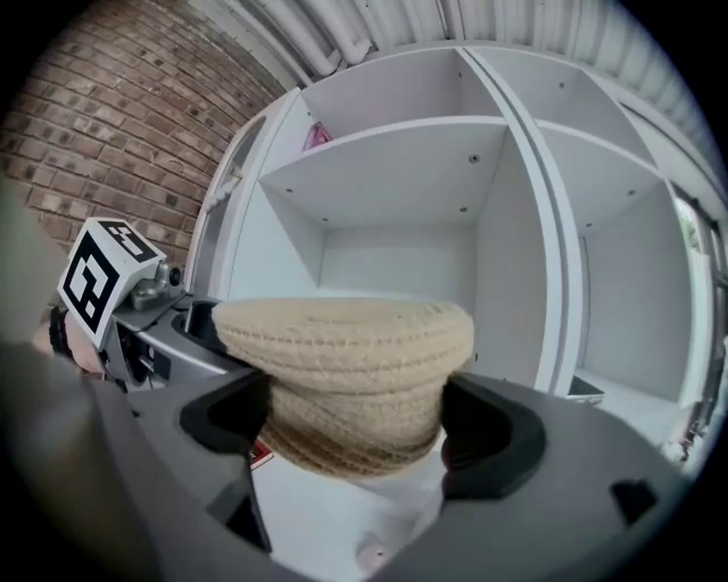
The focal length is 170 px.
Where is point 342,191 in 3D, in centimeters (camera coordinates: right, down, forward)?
(-3.2, -18.3, 29.0)

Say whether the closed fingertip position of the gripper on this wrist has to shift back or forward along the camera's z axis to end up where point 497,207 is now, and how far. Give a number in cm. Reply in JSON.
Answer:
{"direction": "forward", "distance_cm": 7.6}

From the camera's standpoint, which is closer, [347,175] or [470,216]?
[347,175]

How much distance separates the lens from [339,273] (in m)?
0.442

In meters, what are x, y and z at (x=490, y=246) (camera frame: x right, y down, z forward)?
(0.202, -0.069, 0.224)

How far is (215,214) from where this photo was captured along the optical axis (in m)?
0.350

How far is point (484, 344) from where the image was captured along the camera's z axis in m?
0.224

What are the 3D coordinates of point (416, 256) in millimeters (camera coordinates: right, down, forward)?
(125, -76, 366)

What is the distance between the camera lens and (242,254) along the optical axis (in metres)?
0.261

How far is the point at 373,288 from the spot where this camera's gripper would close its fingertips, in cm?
30.2

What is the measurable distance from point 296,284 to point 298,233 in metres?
0.120

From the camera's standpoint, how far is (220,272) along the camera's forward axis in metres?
0.233

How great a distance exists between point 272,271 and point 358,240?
0.221m

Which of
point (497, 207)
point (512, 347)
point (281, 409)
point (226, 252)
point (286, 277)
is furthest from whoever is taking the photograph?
point (286, 277)

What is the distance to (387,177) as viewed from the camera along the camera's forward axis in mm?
240

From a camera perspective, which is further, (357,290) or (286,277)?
(357,290)

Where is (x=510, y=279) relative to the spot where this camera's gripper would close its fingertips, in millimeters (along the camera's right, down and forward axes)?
(174, -66, 49)

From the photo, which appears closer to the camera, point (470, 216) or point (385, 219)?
point (470, 216)

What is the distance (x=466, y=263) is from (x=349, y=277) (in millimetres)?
272

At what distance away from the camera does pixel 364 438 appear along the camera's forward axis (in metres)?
0.053

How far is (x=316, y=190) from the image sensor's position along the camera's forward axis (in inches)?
11.42

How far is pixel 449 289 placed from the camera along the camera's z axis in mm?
332

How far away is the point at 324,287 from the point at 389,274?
0.179 m

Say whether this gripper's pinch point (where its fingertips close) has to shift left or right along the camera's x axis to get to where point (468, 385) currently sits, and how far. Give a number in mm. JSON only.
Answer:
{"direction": "right", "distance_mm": 47}

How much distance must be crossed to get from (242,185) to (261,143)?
106 mm

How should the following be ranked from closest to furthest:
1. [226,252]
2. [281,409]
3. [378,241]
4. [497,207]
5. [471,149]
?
[281,409], [471,149], [497,207], [226,252], [378,241]

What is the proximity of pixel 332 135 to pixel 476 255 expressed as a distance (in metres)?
0.517
